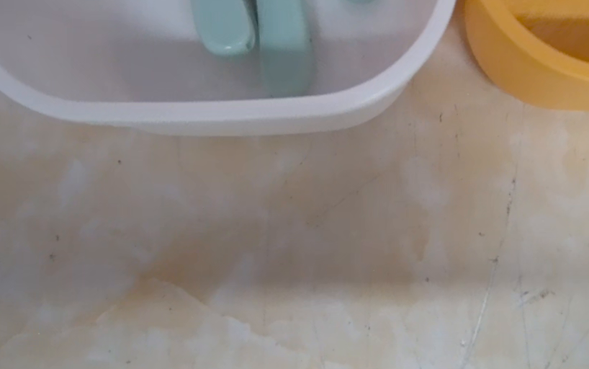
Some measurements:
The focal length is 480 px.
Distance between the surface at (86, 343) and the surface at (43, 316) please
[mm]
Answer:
21 millimetres.
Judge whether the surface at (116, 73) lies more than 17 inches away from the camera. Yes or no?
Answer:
No.
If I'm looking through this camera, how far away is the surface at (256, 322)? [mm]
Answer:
208 millimetres.
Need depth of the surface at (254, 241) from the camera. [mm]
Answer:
213 millimetres.
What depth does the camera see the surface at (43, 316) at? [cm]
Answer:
22.4 centimetres.
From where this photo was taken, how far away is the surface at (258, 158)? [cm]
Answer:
21.8 centimetres.
